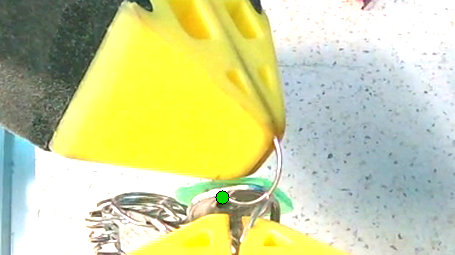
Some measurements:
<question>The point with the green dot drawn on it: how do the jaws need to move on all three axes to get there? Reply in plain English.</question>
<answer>The move that takes the tool tip to the point with the green dot drawn on it, in its own frame, is 3 millimetres left, 5 millimetres up and 7 millimetres forward.</answer>
